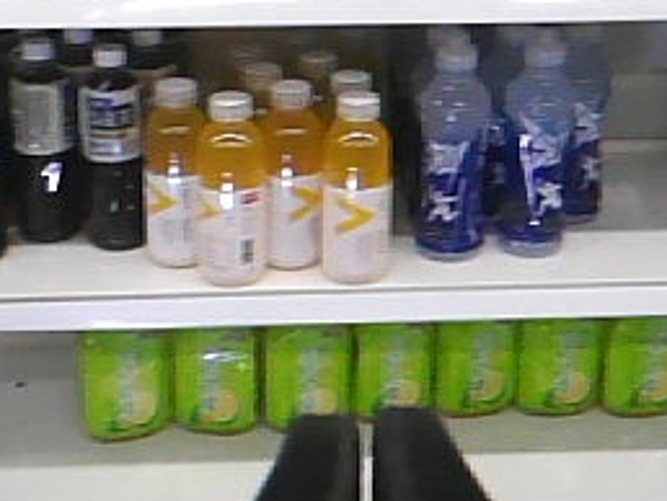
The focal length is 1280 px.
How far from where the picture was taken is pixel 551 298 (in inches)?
49.03

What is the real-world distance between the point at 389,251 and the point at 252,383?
238 millimetres

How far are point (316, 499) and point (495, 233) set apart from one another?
4.054ft

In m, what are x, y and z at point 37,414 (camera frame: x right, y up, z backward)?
(-0.340, -0.188, -1.492)

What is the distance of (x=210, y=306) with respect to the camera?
1.23 m

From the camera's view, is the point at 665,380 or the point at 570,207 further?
the point at 665,380

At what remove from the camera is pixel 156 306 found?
1.23 m

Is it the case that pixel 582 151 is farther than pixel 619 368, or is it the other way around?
pixel 619 368

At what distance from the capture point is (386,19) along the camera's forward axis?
3.628 feet

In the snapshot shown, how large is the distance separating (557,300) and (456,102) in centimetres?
21.8

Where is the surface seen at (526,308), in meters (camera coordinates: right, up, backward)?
(0.187, -0.057, -1.247)

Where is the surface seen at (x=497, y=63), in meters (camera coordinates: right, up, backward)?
(0.164, 0.188, -1.266)

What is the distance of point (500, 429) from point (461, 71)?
0.44 meters

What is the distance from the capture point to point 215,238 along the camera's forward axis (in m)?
1.21

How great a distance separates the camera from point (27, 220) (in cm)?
130.2

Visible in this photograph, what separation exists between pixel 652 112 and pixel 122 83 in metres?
0.65

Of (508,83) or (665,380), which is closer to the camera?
(508,83)

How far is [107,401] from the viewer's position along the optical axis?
1408 millimetres

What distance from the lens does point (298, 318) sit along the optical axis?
1.24 meters

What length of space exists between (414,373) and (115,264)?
0.36m

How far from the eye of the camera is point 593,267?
1.27 m
